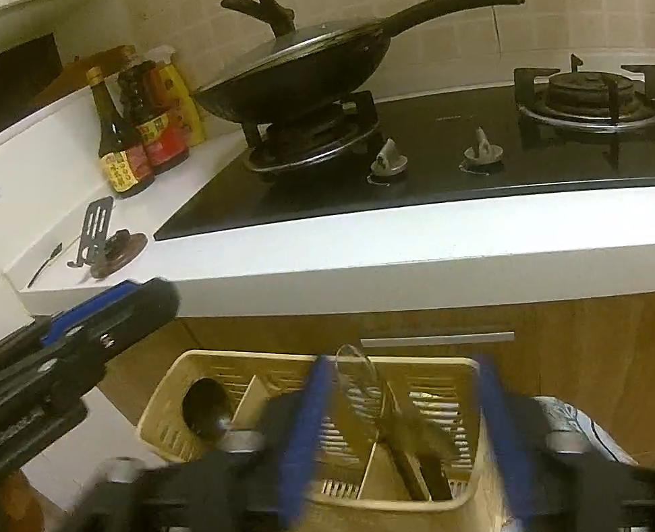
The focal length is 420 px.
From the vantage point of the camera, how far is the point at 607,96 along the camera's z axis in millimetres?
405

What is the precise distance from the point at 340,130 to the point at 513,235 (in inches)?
14.10

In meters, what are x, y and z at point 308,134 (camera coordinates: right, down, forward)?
(-0.031, -0.187, 0.576)

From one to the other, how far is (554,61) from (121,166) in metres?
0.88

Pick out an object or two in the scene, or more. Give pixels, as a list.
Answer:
- dark-handled utensil (425, 466)

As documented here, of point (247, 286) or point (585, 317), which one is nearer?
point (585, 317)

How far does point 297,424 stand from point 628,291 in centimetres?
30.1

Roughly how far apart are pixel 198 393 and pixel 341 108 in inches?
19.04

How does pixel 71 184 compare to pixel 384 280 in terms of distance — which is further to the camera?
pixel 71 184

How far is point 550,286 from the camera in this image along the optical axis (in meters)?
0.29

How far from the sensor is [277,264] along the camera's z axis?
1.215ft

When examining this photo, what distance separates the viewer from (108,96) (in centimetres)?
70.5

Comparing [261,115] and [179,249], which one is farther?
[261,115]

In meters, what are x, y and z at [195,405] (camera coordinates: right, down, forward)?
(-0.089, 0.089, 0.251)

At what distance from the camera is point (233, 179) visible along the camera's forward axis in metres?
0.61

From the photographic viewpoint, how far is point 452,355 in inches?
14.83

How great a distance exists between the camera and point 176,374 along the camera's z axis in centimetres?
24.7

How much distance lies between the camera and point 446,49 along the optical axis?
0.72 m
